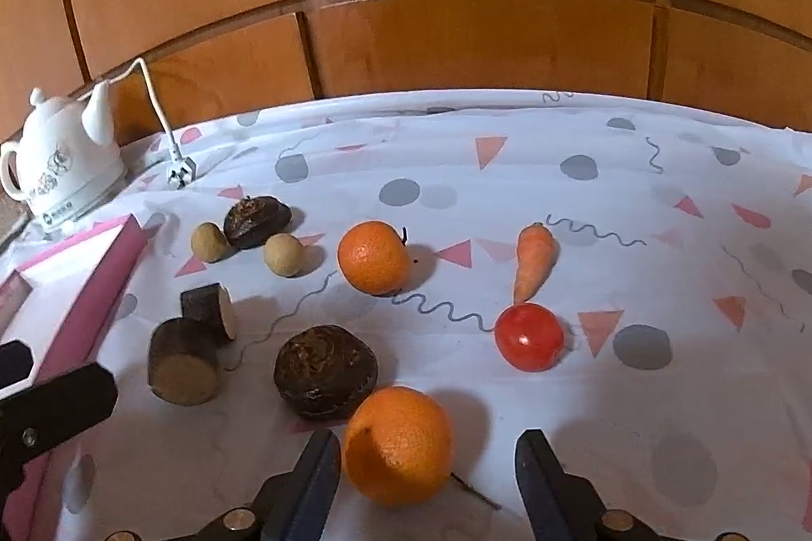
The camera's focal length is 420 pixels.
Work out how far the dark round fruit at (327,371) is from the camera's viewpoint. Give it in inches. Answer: 6.3 inches.
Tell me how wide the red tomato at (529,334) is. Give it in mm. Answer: 30 millimeters.
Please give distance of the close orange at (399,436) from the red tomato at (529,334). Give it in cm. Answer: 7.3 centimeters.
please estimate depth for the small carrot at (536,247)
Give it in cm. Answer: 22.0 centimeters.
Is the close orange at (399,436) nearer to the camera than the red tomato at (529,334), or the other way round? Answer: The close orange.
